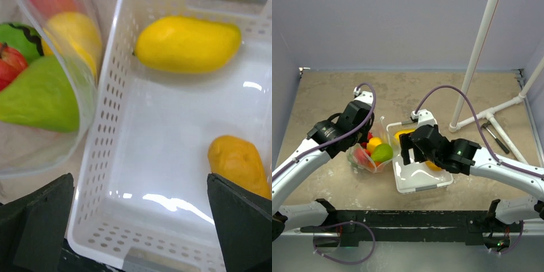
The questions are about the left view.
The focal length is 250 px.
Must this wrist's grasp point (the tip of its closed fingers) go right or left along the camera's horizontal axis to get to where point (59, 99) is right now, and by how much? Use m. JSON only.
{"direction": "left", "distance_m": 0.067}

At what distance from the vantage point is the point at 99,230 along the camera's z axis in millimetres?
292

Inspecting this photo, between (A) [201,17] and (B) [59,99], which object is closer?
(B) [59,99]

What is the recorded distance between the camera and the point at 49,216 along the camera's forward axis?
0.368ft

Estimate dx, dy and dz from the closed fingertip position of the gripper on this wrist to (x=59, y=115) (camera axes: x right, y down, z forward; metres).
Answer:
(-0.070, -0.046, 0.070)

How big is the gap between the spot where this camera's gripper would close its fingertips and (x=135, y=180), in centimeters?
18.3

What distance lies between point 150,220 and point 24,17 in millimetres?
347

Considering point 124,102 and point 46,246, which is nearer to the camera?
point 46,246

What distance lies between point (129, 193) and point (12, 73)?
0.198 m

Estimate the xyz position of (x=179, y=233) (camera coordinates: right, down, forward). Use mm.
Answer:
(57, 126, 314)

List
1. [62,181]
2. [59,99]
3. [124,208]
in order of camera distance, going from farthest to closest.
[124,208] > [59,99] > [62,181]

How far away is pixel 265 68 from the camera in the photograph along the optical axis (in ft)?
0.979

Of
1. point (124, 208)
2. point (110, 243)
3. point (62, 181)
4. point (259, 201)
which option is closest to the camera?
point (259, 201)

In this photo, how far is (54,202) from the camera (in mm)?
118

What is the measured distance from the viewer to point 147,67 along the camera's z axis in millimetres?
329

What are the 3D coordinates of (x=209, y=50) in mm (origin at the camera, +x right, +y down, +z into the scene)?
(80, -94, 267)

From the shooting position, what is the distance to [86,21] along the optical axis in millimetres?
283

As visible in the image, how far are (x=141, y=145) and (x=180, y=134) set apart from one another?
0.179ft

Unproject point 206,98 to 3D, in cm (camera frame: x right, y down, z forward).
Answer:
(8.9, -4.8, 31.2)

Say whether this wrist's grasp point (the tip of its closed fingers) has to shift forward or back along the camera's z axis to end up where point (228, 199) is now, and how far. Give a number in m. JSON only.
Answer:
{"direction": "back", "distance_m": 0.034}

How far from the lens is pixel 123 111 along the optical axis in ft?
1.085

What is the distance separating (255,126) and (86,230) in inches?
9.40

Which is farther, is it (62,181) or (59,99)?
(59,99)

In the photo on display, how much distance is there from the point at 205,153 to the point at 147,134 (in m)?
0.079

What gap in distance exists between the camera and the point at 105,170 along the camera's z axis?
12.49 inches

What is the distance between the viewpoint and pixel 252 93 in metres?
0.301

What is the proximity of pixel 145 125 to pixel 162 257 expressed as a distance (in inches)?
6.33
